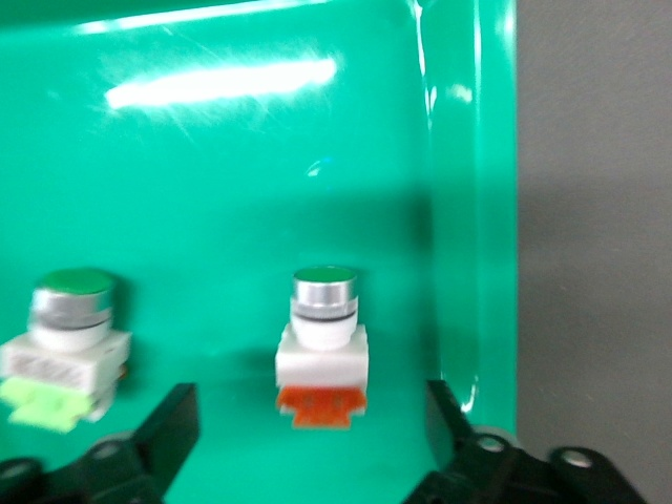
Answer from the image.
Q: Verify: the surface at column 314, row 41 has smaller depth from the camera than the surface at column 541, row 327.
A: yep
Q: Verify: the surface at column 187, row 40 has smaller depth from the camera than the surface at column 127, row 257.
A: yep
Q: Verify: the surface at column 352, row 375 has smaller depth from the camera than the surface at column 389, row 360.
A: yep
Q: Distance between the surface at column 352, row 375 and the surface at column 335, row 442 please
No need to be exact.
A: roughly 63 millimetres
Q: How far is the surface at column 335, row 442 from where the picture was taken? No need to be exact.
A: roughly 206 millimetres
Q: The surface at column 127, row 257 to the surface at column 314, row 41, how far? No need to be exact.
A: roughly 121 millimetres
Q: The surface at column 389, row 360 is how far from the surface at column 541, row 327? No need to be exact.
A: roughly 73 millimetres
